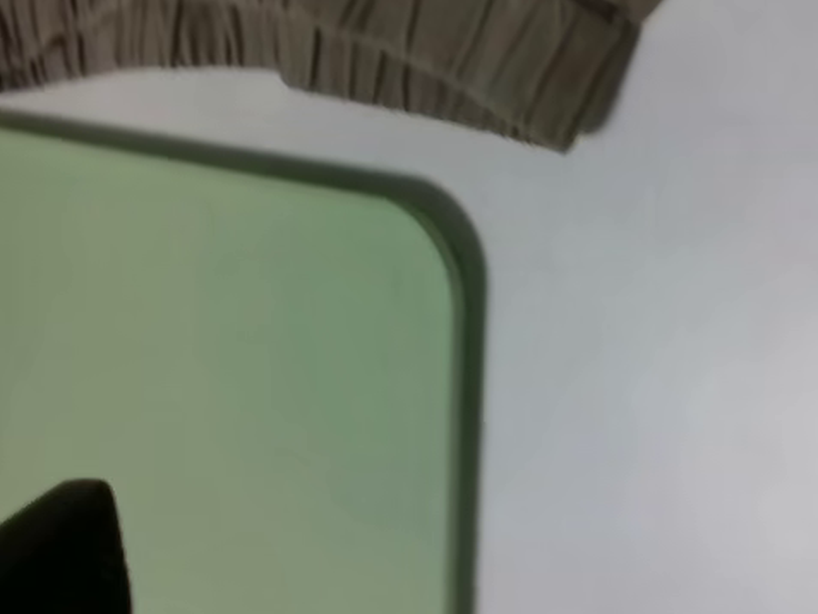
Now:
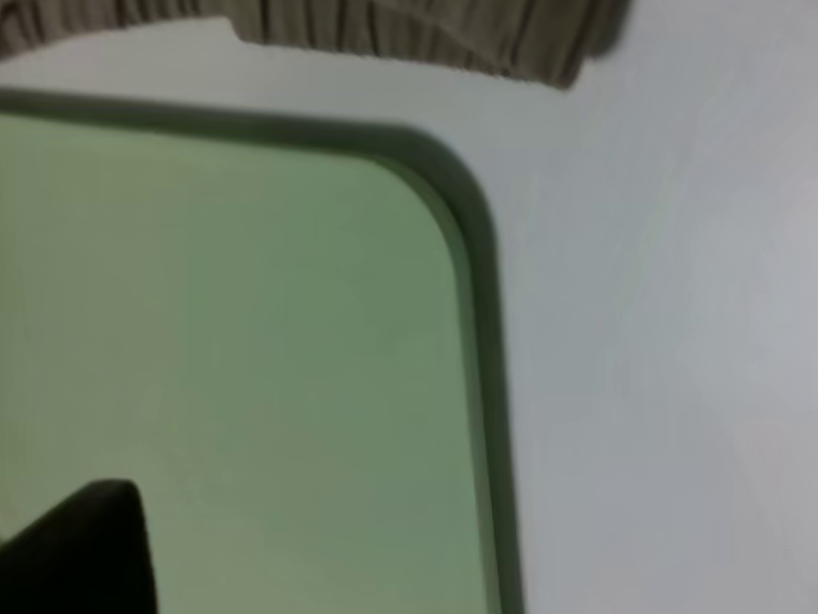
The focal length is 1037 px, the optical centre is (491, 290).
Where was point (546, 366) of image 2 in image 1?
[514, 390]
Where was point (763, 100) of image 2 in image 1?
[721, 178]
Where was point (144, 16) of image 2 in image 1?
[195, 60]
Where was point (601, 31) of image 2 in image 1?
[595, 111]
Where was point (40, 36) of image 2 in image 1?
[82, 69]
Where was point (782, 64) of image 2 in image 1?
[738, 151]
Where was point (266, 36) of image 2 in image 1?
[313, 86]
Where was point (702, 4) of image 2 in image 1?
[679, 98]
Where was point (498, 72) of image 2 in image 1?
[508, 134]
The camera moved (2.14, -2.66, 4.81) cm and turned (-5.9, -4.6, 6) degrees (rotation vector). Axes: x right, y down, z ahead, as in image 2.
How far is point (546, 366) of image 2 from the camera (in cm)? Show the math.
Match in image 1: (514, 390)
Lens distortion: small
With the camera's turn undone = (514, 390) rotated by (5.9, 4.6, -6) degrees = (602, 276)
Disparity in y = 276 - 366 = -90 px
Pixels from centre = 276 - 290 = -14 px
Depth = (focal length × move down - pixels from centre × move ahead) / disparity = (1037 × (-2.66) - (-14) × 4.81) / (-90) = (-2758.42 - (-67.34)) / (-90) = -2691.08 / (-90) = 29.9 cm
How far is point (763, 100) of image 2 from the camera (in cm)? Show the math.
Match in image 1: (721, 178)
Lens distortion: small
With the camera's turn undone = (721, 178) rotated by (5.9, 4.6, -6) degrees = (796, 36)
Disparity in y = 36 - 100 = -64 px
Pixels from centre = 36 - 290 = -254 px
Depth = (focal length × move down - pixels from centre × move ahead) / disparity = (1037 × (-2.66) - (-254) × 4.81) / (-64) = (-2758.42 - (-1221.74)) / (-64) = -1536.68 / (-64) = 24.0 cm
